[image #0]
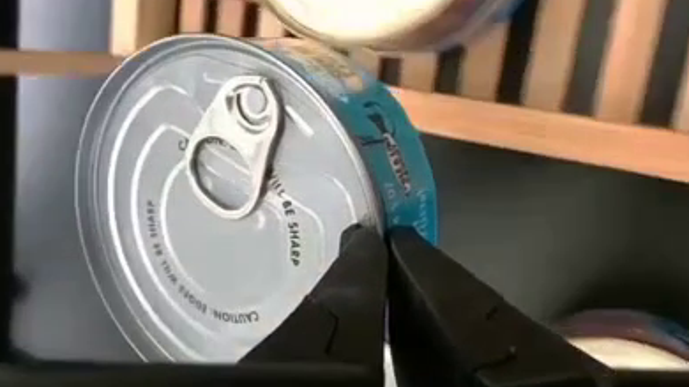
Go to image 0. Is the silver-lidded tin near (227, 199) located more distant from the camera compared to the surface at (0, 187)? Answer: No
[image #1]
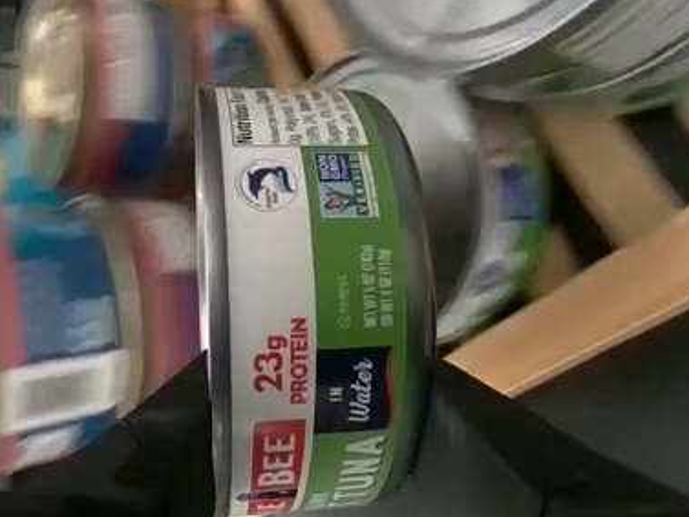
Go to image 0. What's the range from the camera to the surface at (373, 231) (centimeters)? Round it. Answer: 11 centimeters
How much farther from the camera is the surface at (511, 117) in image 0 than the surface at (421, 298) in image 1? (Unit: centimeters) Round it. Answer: 13 centimeters
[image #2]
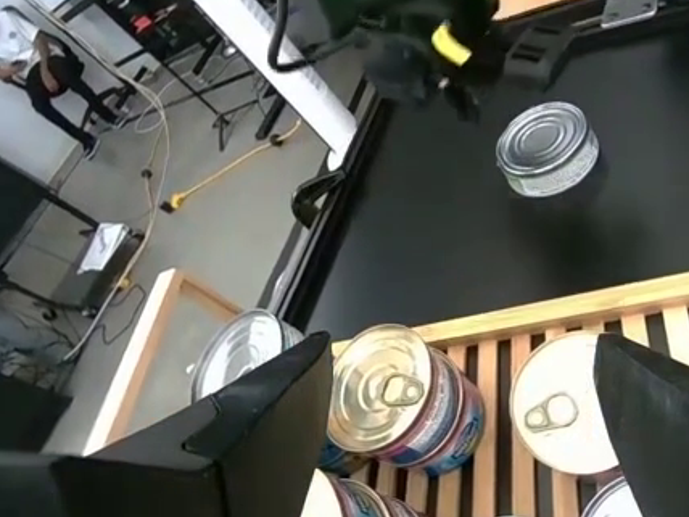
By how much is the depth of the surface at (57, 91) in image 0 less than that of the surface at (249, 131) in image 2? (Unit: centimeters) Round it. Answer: 287 centimeters
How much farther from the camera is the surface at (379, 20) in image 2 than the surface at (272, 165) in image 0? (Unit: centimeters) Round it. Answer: 21 centimeters
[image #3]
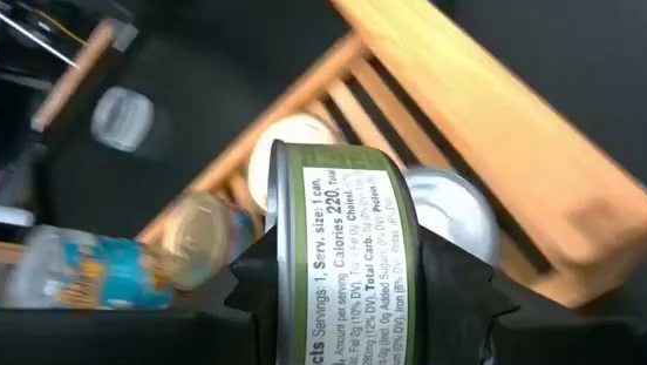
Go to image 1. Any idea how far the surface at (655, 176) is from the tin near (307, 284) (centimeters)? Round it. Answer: 10 centimeters
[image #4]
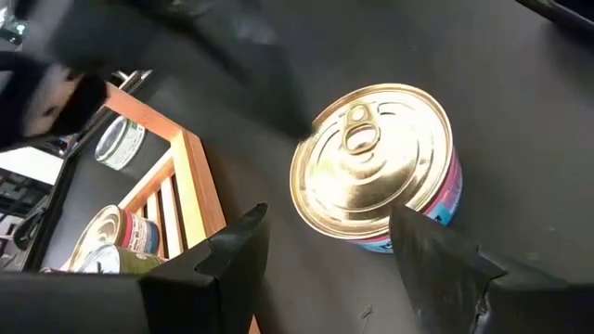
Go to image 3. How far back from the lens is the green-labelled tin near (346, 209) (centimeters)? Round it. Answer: 9 centimeters
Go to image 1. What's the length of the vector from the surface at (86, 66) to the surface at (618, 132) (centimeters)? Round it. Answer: 17 centimeters
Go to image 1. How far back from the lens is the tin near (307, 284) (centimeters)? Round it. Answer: 8 centimeters
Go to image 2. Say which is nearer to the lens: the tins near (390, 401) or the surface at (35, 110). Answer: The tins near (390, 401)
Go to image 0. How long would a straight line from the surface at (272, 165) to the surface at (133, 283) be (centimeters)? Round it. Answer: 5 centimeters
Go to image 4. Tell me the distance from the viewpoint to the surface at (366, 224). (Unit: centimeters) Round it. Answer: 12 centimeters
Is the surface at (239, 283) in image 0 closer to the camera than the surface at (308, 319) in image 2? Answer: Yes
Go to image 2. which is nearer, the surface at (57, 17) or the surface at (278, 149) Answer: The surface at (278, 149)
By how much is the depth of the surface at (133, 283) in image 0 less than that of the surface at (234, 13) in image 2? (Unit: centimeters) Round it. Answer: 171 centimeters
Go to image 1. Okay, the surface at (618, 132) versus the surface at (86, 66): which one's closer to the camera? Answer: The surface at (618, 132)
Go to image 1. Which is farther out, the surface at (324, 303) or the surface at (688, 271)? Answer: The surface at (688, 271)
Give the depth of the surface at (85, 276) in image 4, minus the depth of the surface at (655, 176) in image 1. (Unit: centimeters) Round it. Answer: -10 centimeters
